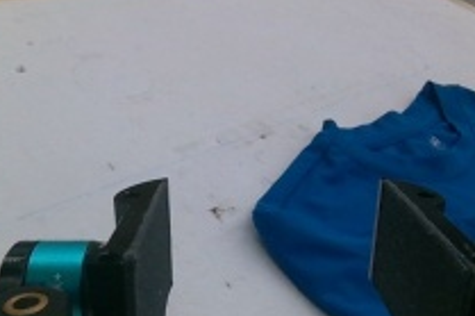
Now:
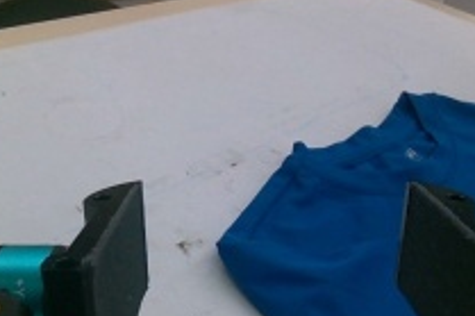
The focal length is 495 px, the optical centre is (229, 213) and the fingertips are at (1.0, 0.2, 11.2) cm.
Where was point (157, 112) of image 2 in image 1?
[186, 77]
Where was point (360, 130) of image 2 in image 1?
[385, 114]
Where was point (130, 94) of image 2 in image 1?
[158, 56]
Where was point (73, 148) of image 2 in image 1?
[103, 105]
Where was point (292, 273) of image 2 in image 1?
[324, 247]
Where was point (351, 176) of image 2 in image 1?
[377, 158]
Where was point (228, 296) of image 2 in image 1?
[262, 264]
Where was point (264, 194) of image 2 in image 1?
[295, 168]
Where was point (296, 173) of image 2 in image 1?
[326, 151]
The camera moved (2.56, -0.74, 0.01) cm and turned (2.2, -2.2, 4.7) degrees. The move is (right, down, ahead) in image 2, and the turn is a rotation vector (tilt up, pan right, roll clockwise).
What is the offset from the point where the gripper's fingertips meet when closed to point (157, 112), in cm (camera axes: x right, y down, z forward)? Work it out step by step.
In image 1: (186, 77)
Lens distortion: small
Without the rotation = (186, 77) rotated by (-2.2, 2.2, -4.7) degrees = (195, 101)
Shift in x = 195 - 157 = 38 px
Pixels from centre = 195 - 229 = -34 px
Depth = (focal length · move right - pixels from centre · move ahead) / shift = (495 · 2.56 - (-34) · 0.01) / 38 = (1267.2 - (-0.34)) / 38 = 1267.54 / 38 = 33.4 cm
Right of the camera = (x - centre x) · depth / focal length = (157 - 229) · 33.4 / 495 = -4.9 cm
Down from the camera = (y - centre y) · depth / focal length = (112 - 213) · 33.4 / 495 = -6.8 cm
From the fingertips = (right, down, depth) - fingertips = (-4.9, -6.8, 33.4) - (1.0, 0.2, 11.2) = (-5.9, -7.0, 22.2) cm
Would the fingertips close on that exact spot? no
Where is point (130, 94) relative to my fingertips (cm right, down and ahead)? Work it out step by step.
In image 1: (158, 56)
Lens distortion: small
Without the rotation = (158, 56) rotated by (-2.2, 2.2, -4.7) degrees = (166, 83)
Shift in x = 166 - 130 = 36 px
Pixels from centre = 166 - 229 = -63 px
Depth = (focal length · move right - pixels from centre · move ahead) / shift = (495 · 2.56 - (-63) · 0.01) / 36 = (1267.2 - (-0.63)) / 36 = 1267.83 / 36 = 35.2 cm
Right of the camera = (x - centre x) · depth / focal length = (130 - 229) · 35.2 / 495 = -7.0 cm
Down from the camera = (y - centre y) · depth / focal length = (94 - 213) · 35.2 / 495 = -8.5 cm
From the fingertips = (right, down, depth) - fingertips = (-7.0, -8.5, 35.2) - (1.0, 0.2, 11.2) = (-8.0, -8.7, 24.0) cm
Would the fingertips close on that exact spot? no
